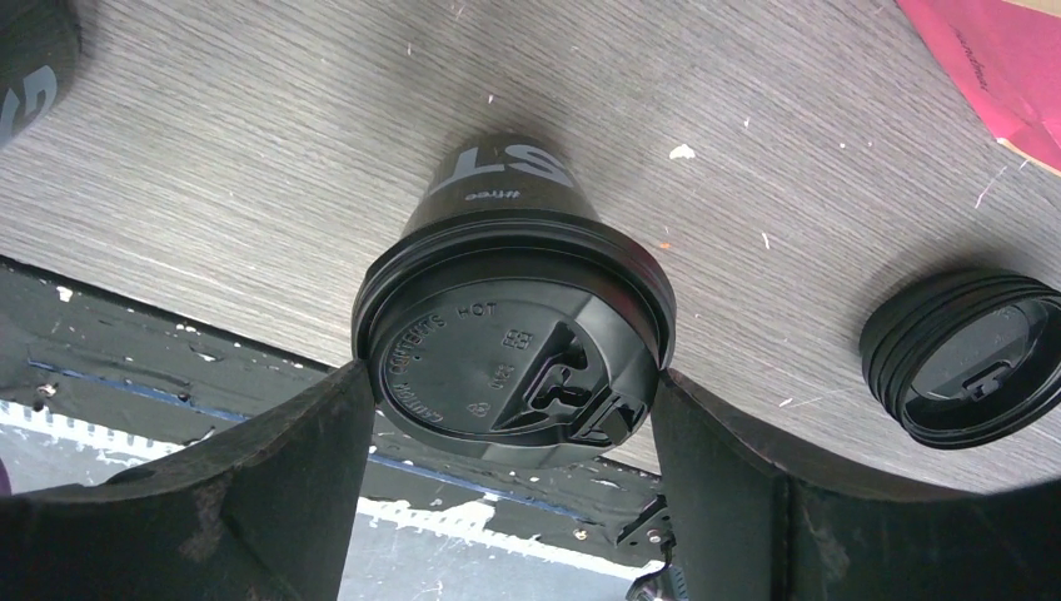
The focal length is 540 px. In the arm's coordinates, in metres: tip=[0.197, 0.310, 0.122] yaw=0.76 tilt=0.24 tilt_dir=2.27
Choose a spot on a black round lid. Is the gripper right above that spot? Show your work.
Black round lid: pixel (960, 344)
Spot straight below the gripper: (513, 372)
Error right in the picture: about 0.217 m
Error up in the picture: about -0.066 m (as if seen from straight overhead; perspective puts the point's pixel above the landing spot)
Picture right, in the arm's axes = (cos(yaw), sin(yaw)) = (cos(0.76), sin(0.76)) = (0.725, 0.689)
Picture up, in the arm's axes = (-sin(yaw), cos(yaw)) = (-0.689, 0.725)
Move = error right * picture right + error up * picture up = 0.217 * (0.725, 0.689) + (-0.066) * (-0.689, 0.725) = (0.203, 0.102) m
New position = tip + move = (0.197, 0.310) + (0.203, 0.102) = (0.400, 0.412) m
Distance to move = sqrt(0.203^2 + 0.102^2) = 0.227 m
Lined up (within 0.02 m)? 0.227 >= 0.02, so no
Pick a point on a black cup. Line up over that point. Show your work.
Black cup: pixel (513, 307)
Spot straight below the gripper: (513, 372)
Error right in the picture: about 0.001 m
Error up in the picture: about 0.028 m
Picture right, in the arm's axes = (cos(yaw), sin(yaw)) = (cos(0.76), sin(0.76)) = (0.725, 0.689)
Picture up, in the arm's axes = (-sin(yaw), cos(yaw)) = (-0.689, 0.725)
Move = error right * picture right + error up * picture up = 0.001 * (0.725, 0.689) + 0.028 * (-0.689, 0.725) = (-0.019, 0.021) m
New position = tip + move = (0.197, 0.310) + (-0.019, 0.021) = (0.178, 0.331) m
Distance to move = sqrt((-0.019)^2 + 0.021^2) = 0.028 m
Lined up already (within 0.02 m)? 0.028 >= 0.02, so no
